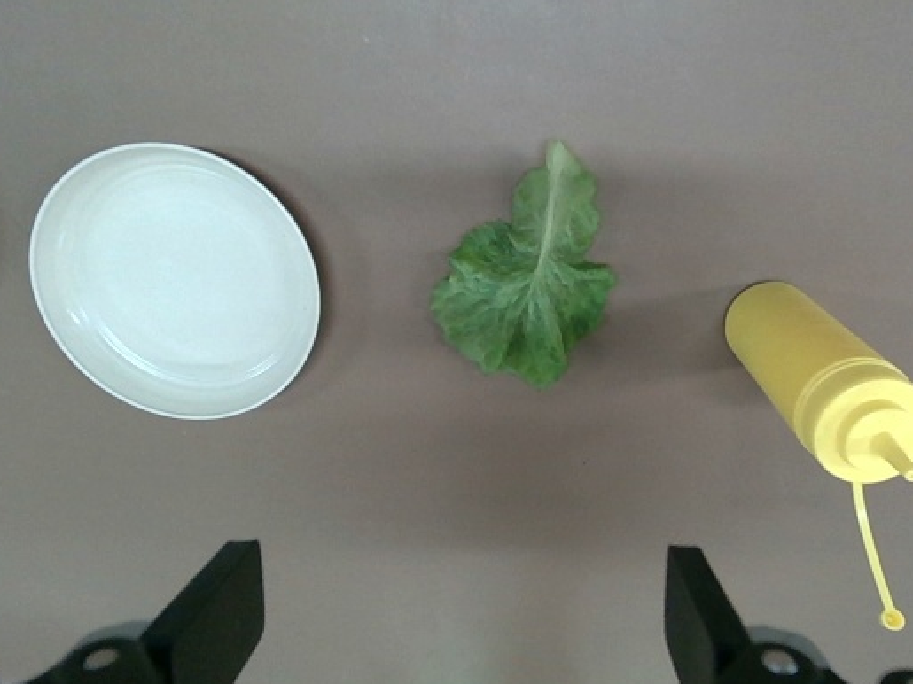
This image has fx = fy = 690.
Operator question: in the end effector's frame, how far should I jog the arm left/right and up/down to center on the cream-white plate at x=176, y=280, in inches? It's 9.0 in to the left and 1.8 in up.
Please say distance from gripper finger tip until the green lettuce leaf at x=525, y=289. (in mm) About 322 mm straight-line.
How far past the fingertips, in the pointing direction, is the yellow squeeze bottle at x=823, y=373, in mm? About 193 mm.
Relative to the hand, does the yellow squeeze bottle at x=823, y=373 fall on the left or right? Right.
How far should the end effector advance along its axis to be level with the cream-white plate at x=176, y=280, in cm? Approx. 33.4 cm.
